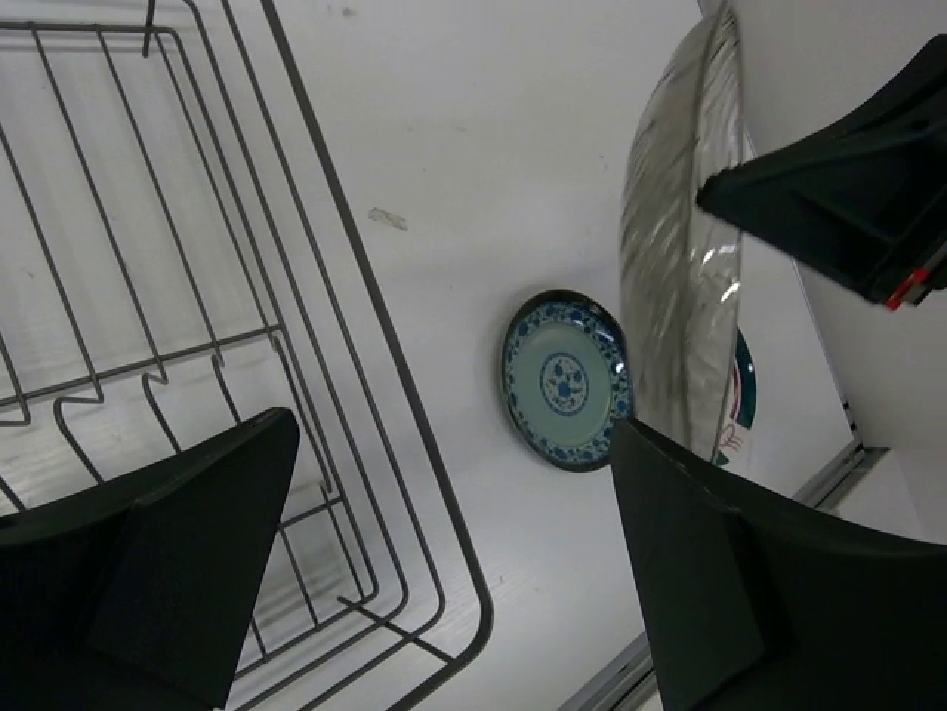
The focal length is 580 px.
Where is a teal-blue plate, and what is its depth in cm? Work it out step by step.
Location: (564, 374)
Edges: (550, 291), (579, 469)
Span in the image = √((579 - 550)² + (469 - 291)²) = 180 px
Physical span ≈ 14.8 cm
Distance = focal length · physical span / span in the image = 580 · 14.8 / 180 = 47.7 cm
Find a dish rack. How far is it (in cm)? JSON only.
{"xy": [188, 282], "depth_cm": 34.5}
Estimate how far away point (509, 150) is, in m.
0.509
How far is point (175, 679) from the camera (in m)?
0.093
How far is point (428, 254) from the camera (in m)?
0.442
